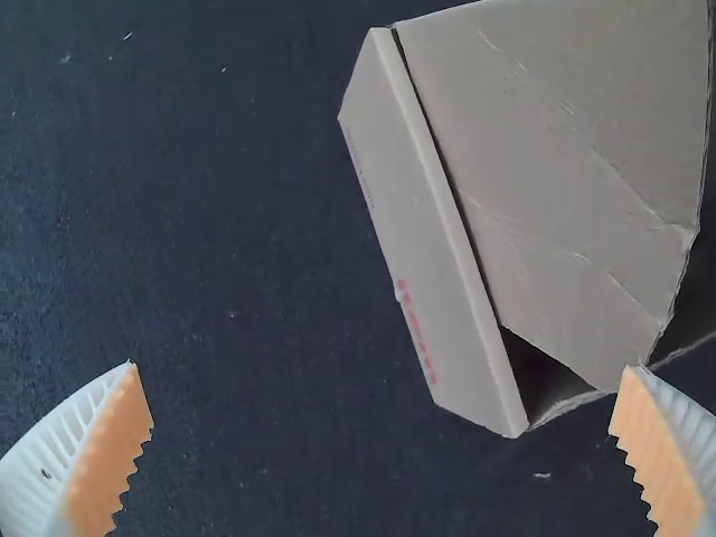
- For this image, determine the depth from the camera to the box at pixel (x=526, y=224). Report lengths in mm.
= 162
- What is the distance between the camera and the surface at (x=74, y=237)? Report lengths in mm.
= 230
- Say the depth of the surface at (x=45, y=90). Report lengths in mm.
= 231
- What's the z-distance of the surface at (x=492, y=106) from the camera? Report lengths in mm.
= 162
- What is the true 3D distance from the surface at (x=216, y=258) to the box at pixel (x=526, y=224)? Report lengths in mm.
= 133
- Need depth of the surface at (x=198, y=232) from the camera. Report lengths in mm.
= 242
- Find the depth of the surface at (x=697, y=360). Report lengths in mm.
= 286
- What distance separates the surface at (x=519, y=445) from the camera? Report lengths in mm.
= 261
